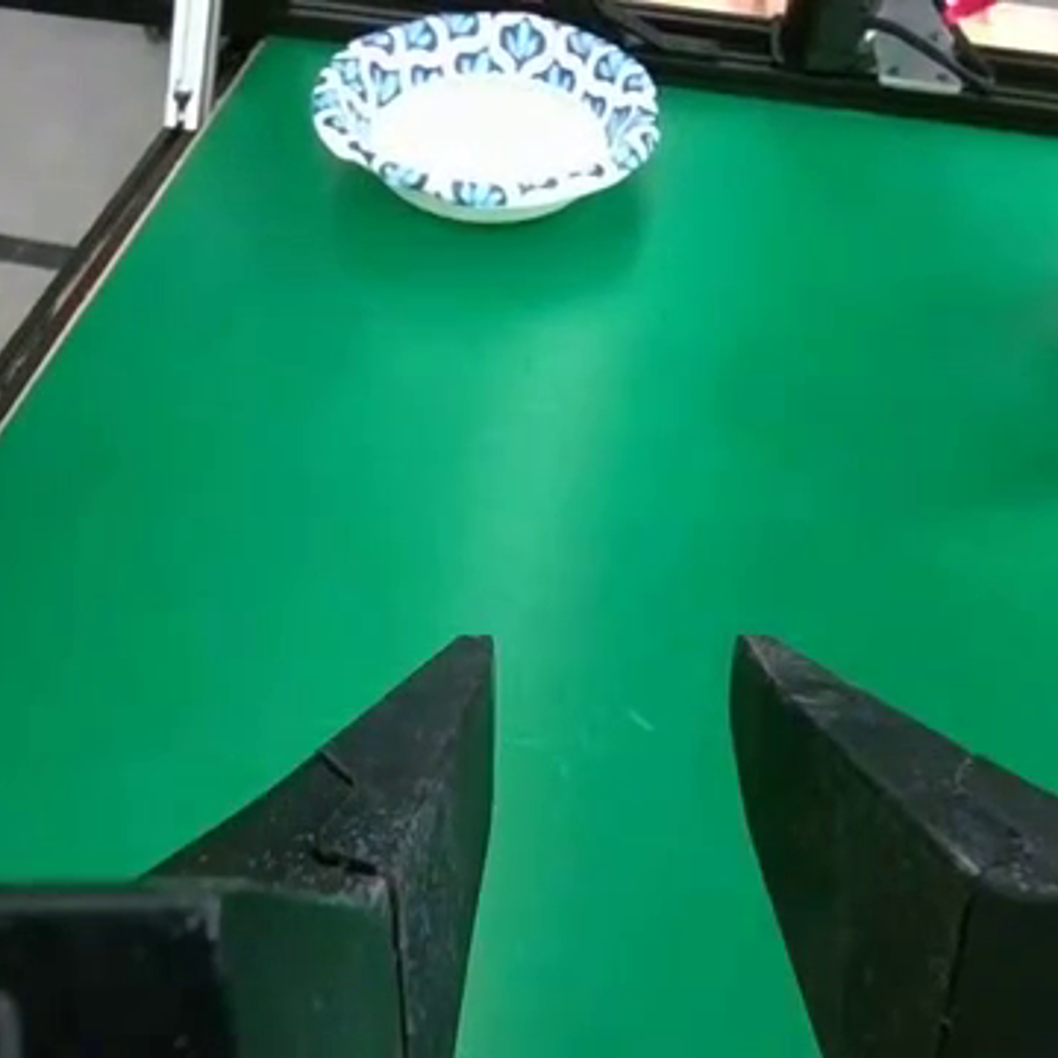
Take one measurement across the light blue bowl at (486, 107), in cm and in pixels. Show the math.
Physical size ~ 18.2 cm
Edges: (315, 117), (656, 117)
Size in the image = 656 - 315 = 341 px
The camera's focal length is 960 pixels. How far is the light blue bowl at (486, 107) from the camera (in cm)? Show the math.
Depth = focal length * physical size / size in the image = 960 * 18.2 / 341 = 51.2 cm
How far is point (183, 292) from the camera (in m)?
0.461
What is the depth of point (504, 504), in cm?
39.1
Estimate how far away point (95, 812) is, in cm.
30.4
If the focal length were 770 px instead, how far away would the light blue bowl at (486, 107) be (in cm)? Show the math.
Depth = focal length * physical size / size in the image = 770 * 18.2 / 341 = 41.1 cm
